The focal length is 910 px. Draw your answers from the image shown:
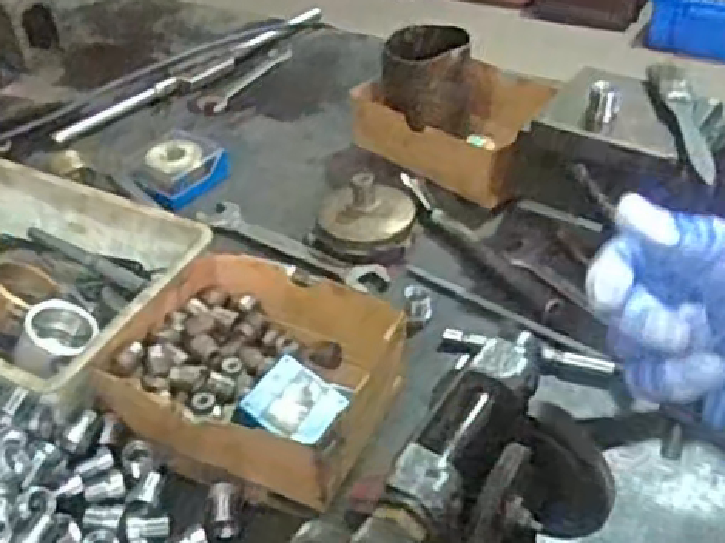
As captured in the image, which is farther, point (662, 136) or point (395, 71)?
point (395, 71)

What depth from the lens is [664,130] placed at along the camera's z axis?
62.5 cm

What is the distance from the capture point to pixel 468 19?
264.4cm

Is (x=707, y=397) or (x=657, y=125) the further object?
(x=657, y=125)

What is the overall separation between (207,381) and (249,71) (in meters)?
0.48

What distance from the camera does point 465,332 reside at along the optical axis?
2.084ft

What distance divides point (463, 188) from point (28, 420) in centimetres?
39.2

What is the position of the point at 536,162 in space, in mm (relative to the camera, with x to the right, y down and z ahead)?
(127, -82, 686)

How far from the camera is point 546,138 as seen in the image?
65.7cm

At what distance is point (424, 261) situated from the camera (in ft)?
2.31

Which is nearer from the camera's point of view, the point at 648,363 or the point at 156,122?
the point at 648,363

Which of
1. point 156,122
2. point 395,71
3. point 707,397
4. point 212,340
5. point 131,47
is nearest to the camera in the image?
point 707,397

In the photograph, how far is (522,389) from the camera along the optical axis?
0.38m

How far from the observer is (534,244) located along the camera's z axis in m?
0.71

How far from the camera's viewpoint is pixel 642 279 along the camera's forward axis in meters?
0.43

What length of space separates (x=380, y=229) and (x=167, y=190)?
0.19 metres

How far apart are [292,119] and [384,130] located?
0.14 m

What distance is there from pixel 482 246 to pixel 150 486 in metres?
0.32

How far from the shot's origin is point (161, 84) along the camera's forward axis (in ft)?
3.02

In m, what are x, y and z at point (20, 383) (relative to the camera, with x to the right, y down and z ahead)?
(-0.200, 0.065, 0.524)

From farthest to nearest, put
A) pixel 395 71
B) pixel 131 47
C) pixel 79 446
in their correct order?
pixel 131 47, pixel 395 71, pixel 79 446

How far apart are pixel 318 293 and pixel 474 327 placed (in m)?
0.12

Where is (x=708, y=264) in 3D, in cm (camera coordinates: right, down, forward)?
(14.0, -0.4, 39.3)
